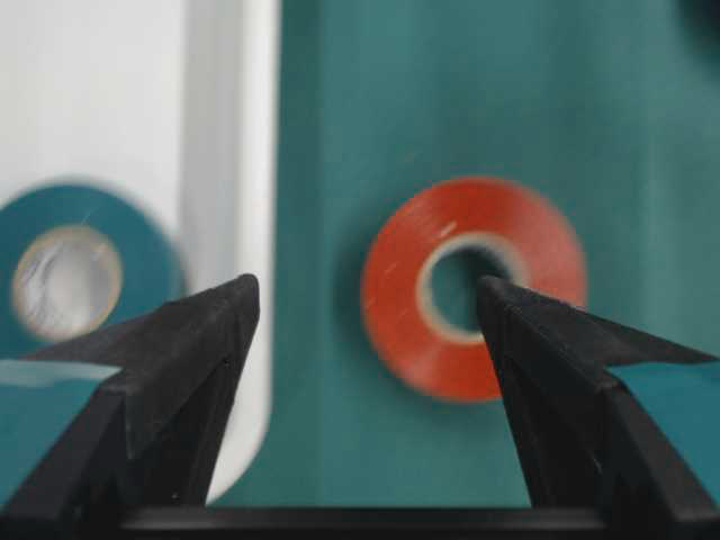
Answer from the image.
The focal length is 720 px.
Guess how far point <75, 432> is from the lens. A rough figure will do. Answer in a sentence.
Seen from the camera, point <75, 432> lies at a depth of 9 centimeters.

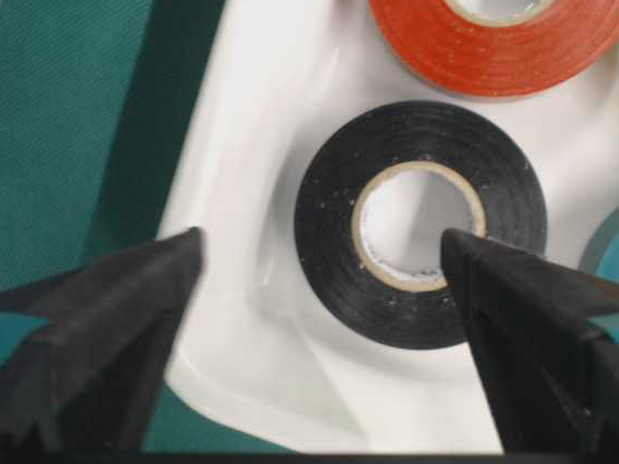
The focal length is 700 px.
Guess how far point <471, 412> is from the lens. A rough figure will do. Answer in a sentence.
Seen from the camera, point <471, 412> lies at a depth of 22 centimeters.

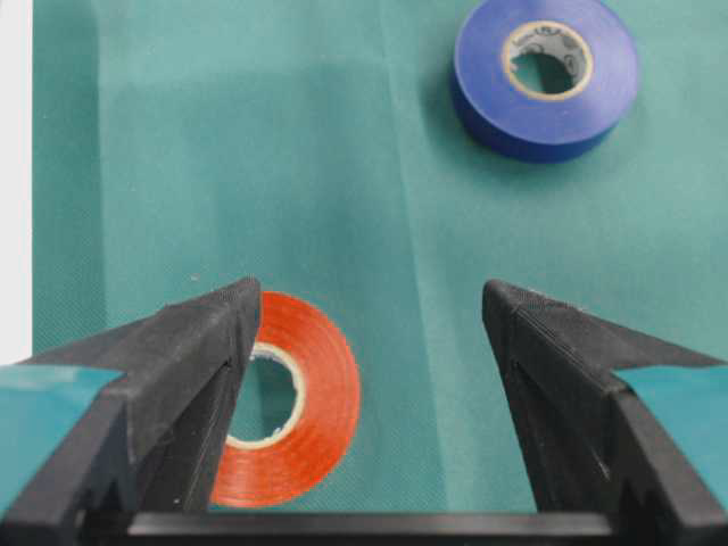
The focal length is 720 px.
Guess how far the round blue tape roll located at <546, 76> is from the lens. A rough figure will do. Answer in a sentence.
Seen from the camera, the round blue tape roll located at <546, 76> lies at a depth of 31 centimeters.

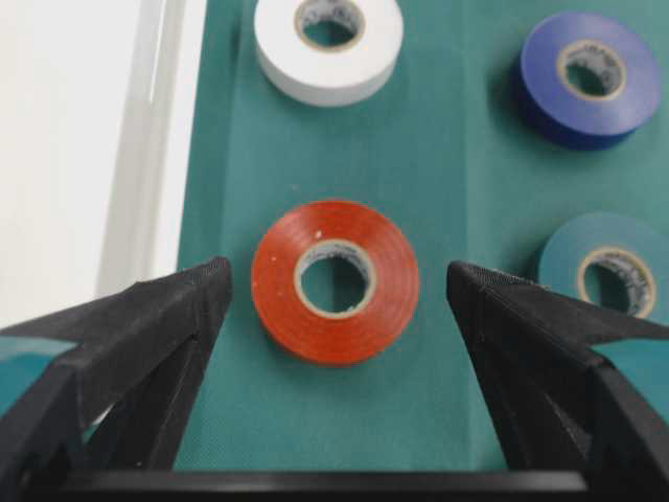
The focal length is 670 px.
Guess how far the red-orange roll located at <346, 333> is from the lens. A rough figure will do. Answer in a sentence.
Seen from the camera, the red-orange roll located at <346, 333> lies at a depth of 29 centimeters.

